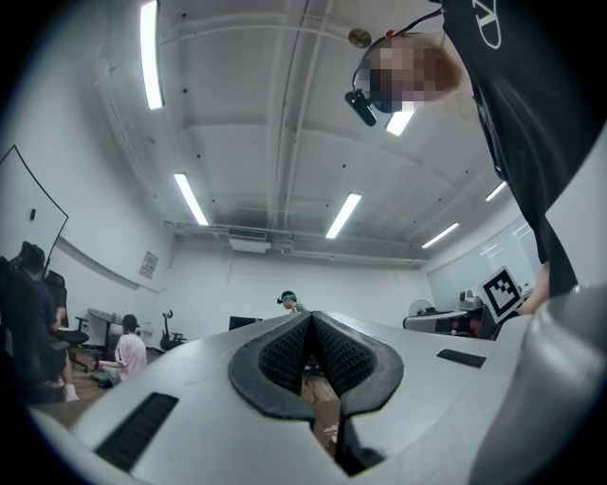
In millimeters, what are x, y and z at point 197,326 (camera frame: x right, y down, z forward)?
(-2534, 1947, 2537)

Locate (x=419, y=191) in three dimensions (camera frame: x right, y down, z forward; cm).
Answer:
(281.1, -126.6, 300.9)

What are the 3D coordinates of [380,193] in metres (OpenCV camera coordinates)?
(1.724, -1.147, 3.136)

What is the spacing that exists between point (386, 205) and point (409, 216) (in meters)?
1.092

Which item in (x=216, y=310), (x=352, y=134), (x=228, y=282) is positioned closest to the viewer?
(x=352, y=134)

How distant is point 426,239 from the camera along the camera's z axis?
196.66 inches

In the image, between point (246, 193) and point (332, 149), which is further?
point (246, 193)

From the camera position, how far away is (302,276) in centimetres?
377.9

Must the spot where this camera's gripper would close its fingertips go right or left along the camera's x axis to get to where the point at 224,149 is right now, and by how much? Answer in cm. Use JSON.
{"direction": "left", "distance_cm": 141.3}

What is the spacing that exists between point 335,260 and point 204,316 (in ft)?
12.312

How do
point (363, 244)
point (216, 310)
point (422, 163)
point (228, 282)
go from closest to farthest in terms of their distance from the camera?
point (422, 163)
point (216, 310)
point (228, 282)
point (363, 244)

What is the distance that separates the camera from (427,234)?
15.277 feet

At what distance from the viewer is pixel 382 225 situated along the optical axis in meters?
4.223

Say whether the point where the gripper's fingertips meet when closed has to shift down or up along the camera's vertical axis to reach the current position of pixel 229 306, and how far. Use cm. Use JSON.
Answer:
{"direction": "down", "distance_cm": 147.8}

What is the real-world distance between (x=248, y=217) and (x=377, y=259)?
378.3 centimetres

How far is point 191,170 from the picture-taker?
2167 mm

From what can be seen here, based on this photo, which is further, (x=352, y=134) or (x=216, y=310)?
(x=216, y=310)

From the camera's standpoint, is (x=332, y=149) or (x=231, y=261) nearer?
(x=332, y=149)

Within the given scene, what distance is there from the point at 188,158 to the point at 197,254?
2.511 m

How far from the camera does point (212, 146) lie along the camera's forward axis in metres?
1.874

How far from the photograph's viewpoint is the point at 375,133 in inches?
76.69

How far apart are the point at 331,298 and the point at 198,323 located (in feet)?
10.871

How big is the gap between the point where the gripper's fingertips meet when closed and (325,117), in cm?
255.8

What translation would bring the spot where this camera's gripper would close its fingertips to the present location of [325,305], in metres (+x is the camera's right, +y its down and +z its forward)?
(0.435, 1.582, 3.375)

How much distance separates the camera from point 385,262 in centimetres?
440.7

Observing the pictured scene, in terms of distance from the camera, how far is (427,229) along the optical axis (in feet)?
14.424

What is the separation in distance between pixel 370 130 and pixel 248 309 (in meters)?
4.353
